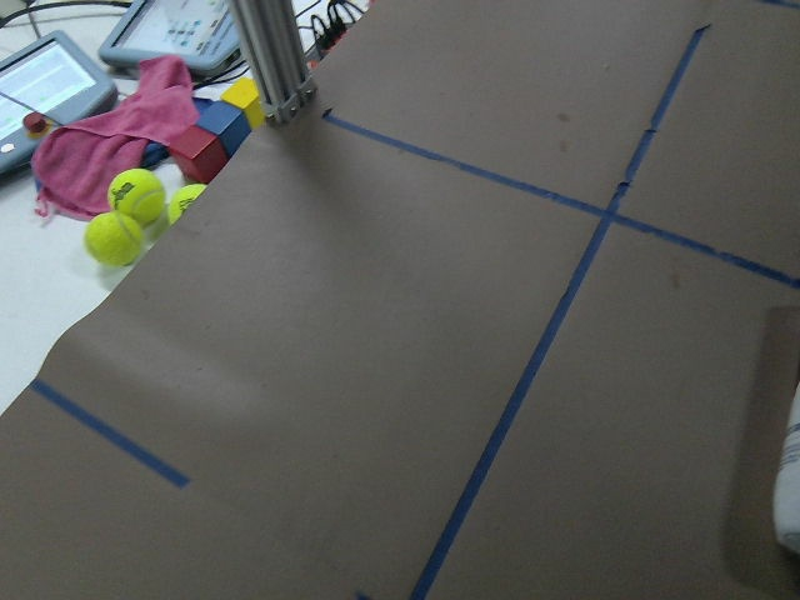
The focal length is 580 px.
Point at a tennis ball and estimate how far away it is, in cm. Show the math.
Pixel: (113, 236)
Opposite edges: (113, 211), (113, 265)
Span in pixels = 265 - 211 = 54 px
Actual span ≈ 6.5 cm
Depth = focal length · actual span / span in pixels = 580 · 6.5 / 54 = 69.8 cm
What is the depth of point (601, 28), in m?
0.712
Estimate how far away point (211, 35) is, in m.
0.898
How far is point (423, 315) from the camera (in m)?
0.533
